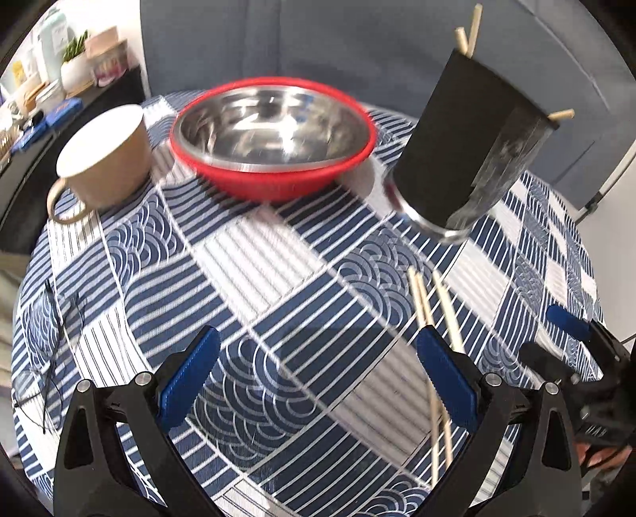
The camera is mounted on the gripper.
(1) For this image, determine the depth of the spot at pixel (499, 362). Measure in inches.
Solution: 6.6 in
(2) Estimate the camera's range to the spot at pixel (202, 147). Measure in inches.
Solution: 6.8 in
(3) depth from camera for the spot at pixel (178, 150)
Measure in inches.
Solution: 5.6 in
